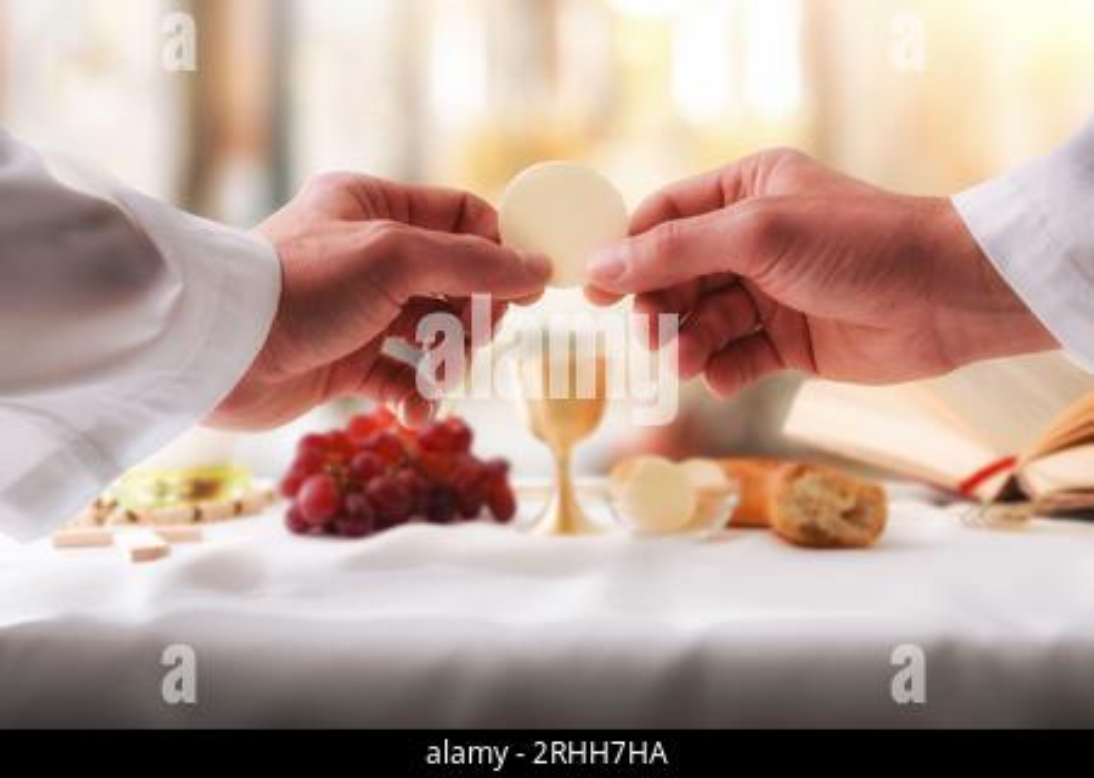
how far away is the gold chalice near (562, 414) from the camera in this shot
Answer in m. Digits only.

1.344

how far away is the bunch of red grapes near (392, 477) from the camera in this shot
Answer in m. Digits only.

1.346

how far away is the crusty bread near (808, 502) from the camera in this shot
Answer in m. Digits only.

1.288

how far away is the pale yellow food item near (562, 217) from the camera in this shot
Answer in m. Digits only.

1.214

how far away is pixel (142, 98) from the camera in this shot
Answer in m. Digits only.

1.847

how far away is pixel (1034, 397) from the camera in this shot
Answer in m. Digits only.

1.461

